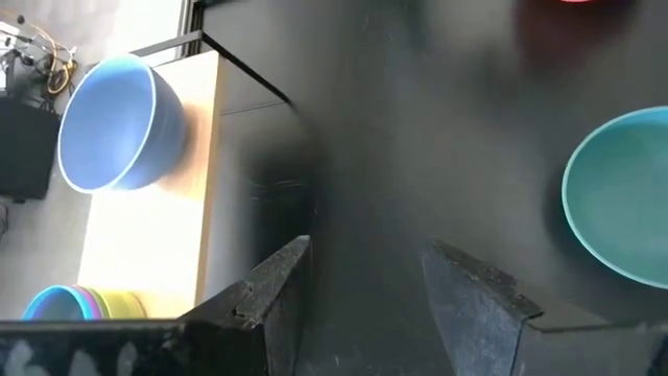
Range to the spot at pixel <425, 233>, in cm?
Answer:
The camera is 40.8 centimeters from the spot at pixel <425, 233>.
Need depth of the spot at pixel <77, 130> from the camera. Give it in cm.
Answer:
Maybe 38.1 centimeters.
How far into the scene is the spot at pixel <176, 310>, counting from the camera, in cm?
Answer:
Around 35.1 centimeters.
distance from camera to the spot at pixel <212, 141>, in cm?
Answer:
The spot at pixel <212, 141> sits about 38.2 centimeters away.
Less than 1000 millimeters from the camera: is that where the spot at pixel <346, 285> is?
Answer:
Yes
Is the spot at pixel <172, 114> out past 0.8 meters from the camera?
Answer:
No
